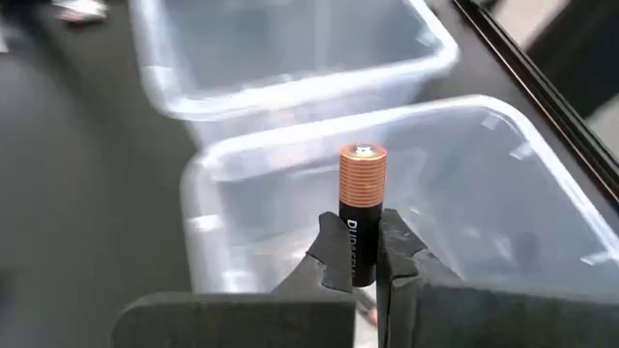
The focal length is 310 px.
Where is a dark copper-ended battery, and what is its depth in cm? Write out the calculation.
Location: (362, 156)
Opposite edges: (340, 214), (379, 216)
Size in pixels = √((379 - 340)² + (216 - 214)²) = 39 px
Actual size ≈ 1.2 cm
Distance from the camera = focal length × actual size / size in pixels = 310 × 1.2 / 39 = 9.5 cm
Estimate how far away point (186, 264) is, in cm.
30.3
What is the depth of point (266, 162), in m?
0.218
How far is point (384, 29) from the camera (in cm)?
35.4
